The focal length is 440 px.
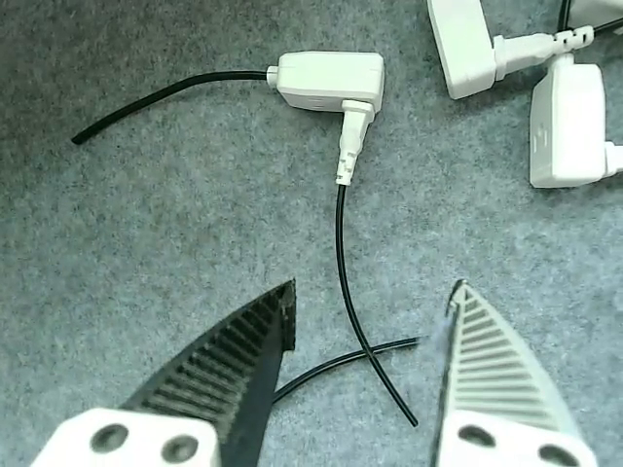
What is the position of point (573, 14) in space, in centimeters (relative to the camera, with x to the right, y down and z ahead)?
(11.4, -9.5, 19.0)

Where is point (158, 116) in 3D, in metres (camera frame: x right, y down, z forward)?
(-0.086, -0.067, 0.249)

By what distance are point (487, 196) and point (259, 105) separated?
0.127 meters

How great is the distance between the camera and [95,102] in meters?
0.256

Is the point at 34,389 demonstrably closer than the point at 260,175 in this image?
No

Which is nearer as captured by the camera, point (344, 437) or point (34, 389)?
point (344, 437)

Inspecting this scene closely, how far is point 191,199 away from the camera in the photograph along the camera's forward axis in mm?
247

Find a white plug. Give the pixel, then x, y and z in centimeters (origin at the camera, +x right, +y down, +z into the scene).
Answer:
[352, 147], at (2.0, -4.1, 20.7)

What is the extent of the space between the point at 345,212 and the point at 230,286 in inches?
3.00

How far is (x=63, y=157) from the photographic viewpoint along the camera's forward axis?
0.859ft

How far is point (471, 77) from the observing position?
19.0 cm

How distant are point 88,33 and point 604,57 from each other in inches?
10.70

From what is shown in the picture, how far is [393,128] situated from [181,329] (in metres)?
0.161

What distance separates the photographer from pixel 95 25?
0.831ft

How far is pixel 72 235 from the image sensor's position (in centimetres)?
26.3

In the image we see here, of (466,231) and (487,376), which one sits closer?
(487,376)

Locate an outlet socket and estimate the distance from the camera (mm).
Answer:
(325, 80), 201 mm

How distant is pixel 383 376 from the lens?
0.221m

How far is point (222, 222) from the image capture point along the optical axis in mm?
244
